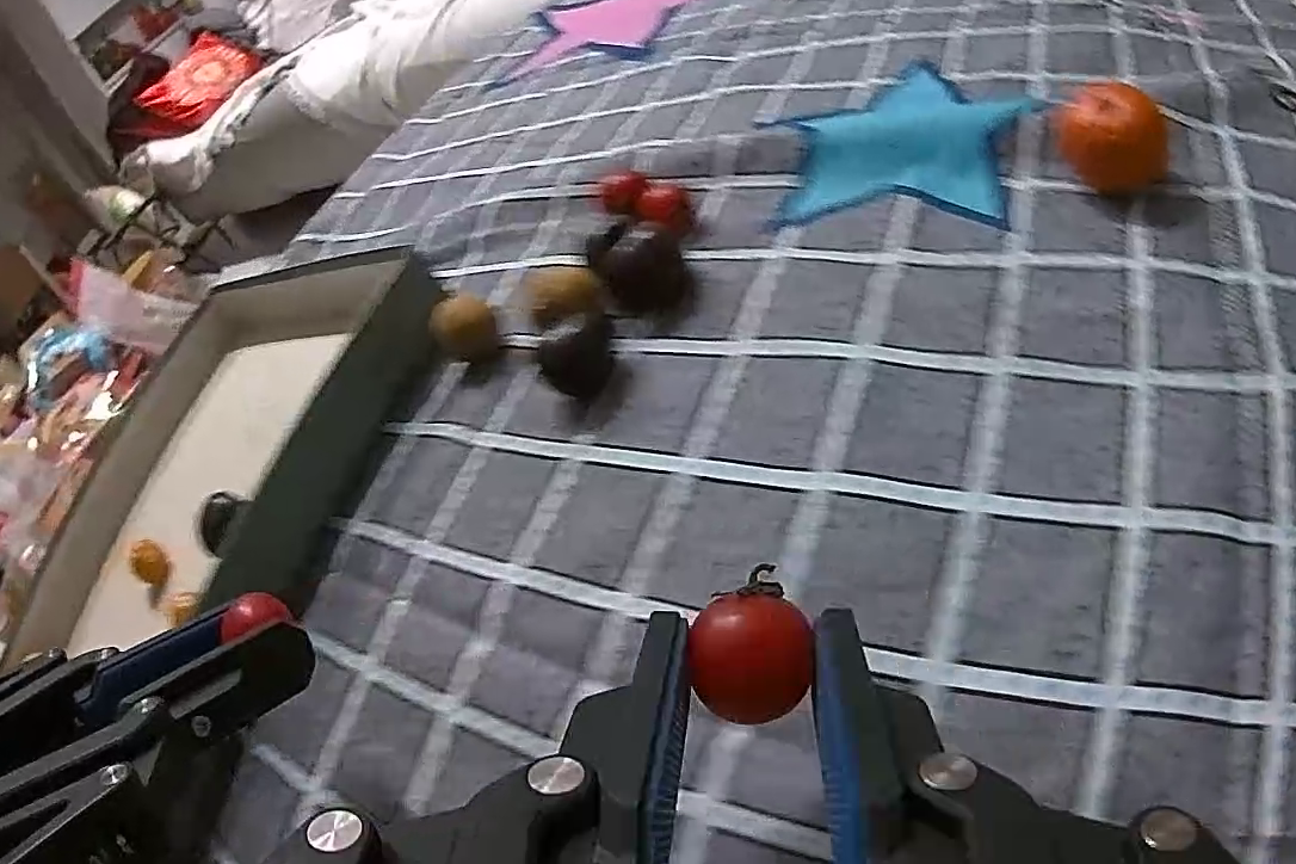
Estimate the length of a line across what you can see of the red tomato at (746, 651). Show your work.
Real span ≈ 2.1 cm
Endpoints: (708, 604), (793, 709)
Apparent span = √((793 − 708)² + (709 − 604)²) = 135 px
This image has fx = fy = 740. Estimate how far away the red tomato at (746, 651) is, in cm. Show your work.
Depth = focal length × real span ÷ apparent span = 740 × 2.1 ÷ 135 = 11.5 cm
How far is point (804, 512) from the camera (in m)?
0.18
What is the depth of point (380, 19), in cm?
136.5
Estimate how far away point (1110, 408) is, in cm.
17.2
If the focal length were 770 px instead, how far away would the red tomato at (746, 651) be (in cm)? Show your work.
Depth = focal length × real span ÷ apparent span = 770 × 2.1 ÷ 135 = 12.0 cm
